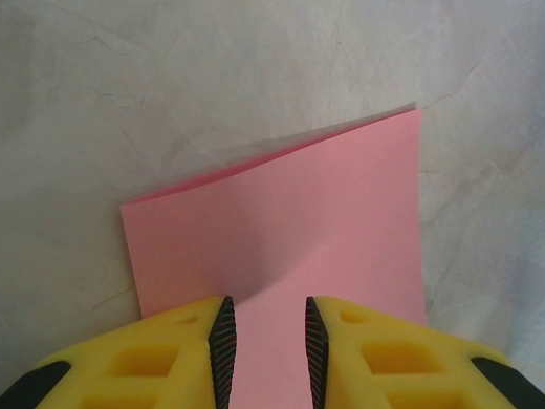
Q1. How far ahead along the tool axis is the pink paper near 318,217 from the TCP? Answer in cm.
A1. 2.1 centimeters

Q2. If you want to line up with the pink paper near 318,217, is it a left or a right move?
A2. Right

